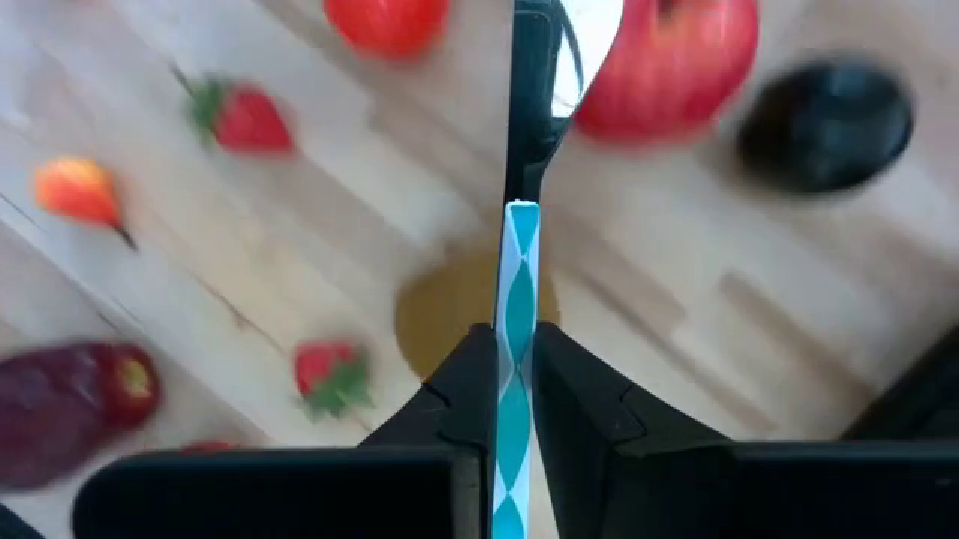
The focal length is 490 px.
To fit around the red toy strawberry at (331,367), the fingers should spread 0.035 metres.
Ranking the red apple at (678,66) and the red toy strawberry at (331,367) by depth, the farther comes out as the red toy strawberry.
